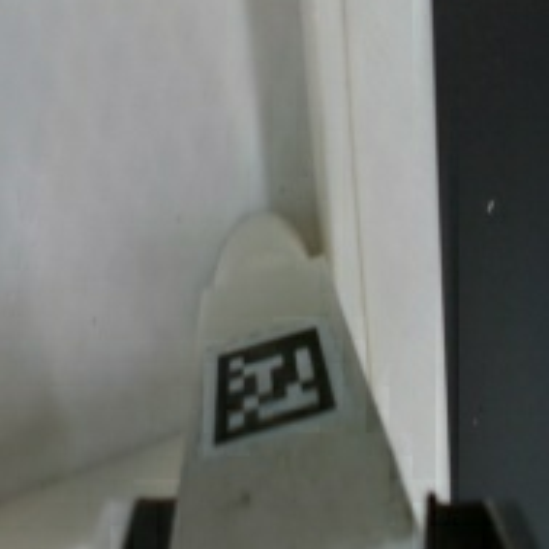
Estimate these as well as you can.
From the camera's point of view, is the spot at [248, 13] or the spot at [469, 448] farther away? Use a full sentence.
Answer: Comparing the spot at [469, 448] with the spot at [248, 13], the object at greater depth is the spot at [469, 448].
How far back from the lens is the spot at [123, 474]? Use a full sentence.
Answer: The range from the camera to the spot at [123, 474] is 14.2 centimetres.
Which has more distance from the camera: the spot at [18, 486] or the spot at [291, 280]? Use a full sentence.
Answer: Of the spot at [291, 280] and the spot at [18, 486], the one with the larger depth is the spot at [18, 486].
